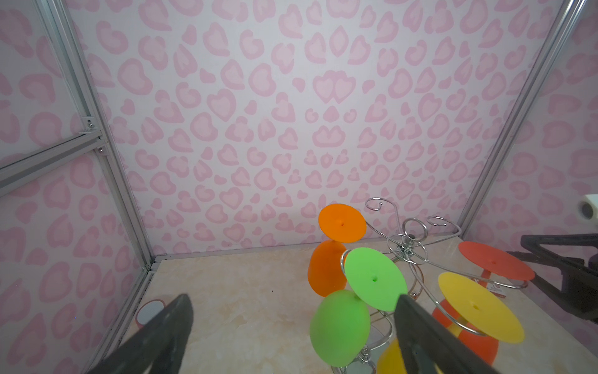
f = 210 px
Query: Which is closer to where the photo was taken from, the spot at pixel column 342, row 149 or the spot at pixel column 357, row 227?
Result: the spot at pixel column 357, row 227
Query: Which is closer to where the photo was taken from, the spot at pixel column 465, row 191 or the spot at pixel column 52, row 310?
Result: the spot at pixel column 52, row 310
Query: What is the depth value of the spot at pixel column 197, row 288 in mm?
Result: 605mm
Query: How much distance separates the camera from the spot at pixel column 271, row 87 in mm?
Result: 552mm
Query: How far from the camera would you say the spot at pixel column 365, row 125 is in mm?
Result: 632mm
